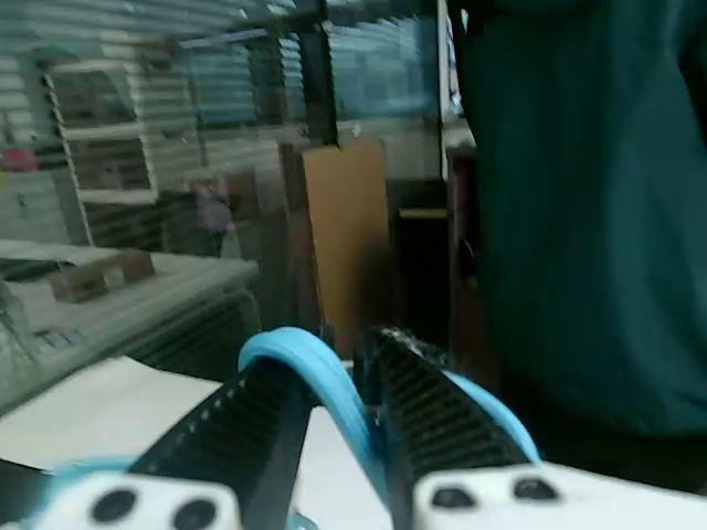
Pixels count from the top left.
So how far away from us is the point at x=252, y=413 in this picture?
a: 9.8 cm
b: 6.2 cm
c: 3.9 cm
a
So how far away from us is the strap seen at x=276, y=341 in this picture?
a: 11.7 cm
b: 19.9 cm
a
the depth at the point at x=193, y=246?
a: 105.2 cm
b: 49.7 cm
a
How far apart, point to point, are the point at x=360, y=491 and the strap seen at x=276, y=341?
a: 74.8 cm
b: 41.3 cm
b
